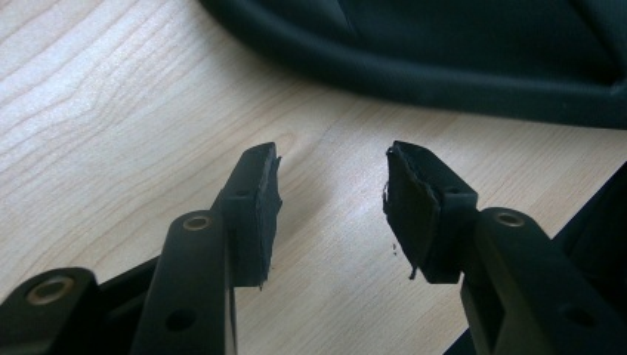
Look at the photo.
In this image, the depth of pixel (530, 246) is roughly 0.065 m.
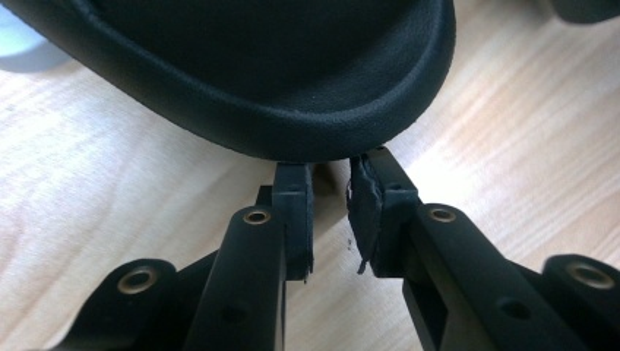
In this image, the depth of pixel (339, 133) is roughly 0.068 m.
